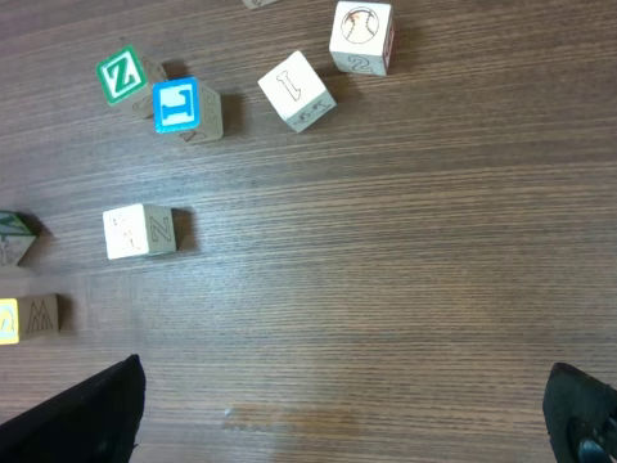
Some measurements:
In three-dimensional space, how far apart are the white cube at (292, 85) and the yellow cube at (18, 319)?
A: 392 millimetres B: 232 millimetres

B: 232 millimetres

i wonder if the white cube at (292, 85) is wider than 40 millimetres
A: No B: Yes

A: No

